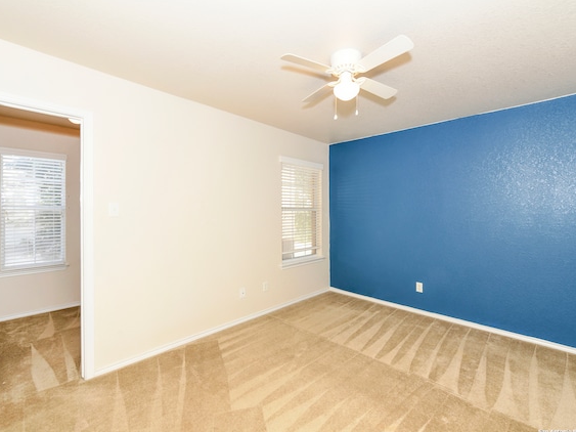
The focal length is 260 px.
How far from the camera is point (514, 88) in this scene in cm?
226

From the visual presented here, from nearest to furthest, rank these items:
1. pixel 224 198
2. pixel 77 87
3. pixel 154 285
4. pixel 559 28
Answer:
pixel 559 28
pixel 77 87
pixel 154 285
pixel 224 198

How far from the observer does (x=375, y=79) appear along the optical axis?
7.11ft

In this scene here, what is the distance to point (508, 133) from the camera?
8.84 feet

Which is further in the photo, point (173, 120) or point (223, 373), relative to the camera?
point (173, 120)

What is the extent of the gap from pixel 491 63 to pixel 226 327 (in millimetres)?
3497

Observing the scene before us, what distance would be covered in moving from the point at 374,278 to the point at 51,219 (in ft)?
15.1

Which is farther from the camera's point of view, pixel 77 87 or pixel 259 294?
pixel 259 294

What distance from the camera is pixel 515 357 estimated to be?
2.32m

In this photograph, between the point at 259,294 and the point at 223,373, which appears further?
the point at 259,294

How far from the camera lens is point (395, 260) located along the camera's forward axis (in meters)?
3.61

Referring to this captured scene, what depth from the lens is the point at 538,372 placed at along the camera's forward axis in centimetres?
210

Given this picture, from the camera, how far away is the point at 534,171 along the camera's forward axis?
2553mm

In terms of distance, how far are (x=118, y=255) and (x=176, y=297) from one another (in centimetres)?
68

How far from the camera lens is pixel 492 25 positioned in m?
1.50

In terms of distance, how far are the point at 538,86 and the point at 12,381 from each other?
5028 millimetres

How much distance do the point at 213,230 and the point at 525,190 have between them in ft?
11.0

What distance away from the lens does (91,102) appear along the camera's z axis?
2.17m

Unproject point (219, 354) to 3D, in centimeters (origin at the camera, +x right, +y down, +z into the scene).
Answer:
(-64, 131, 246)

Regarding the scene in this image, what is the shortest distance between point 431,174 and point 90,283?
3783 mm

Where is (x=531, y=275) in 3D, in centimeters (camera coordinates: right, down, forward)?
(254, 62, 258)

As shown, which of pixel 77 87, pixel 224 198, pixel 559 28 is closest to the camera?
pixel 559 28

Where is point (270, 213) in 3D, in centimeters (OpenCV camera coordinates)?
(-23, -3, 351)
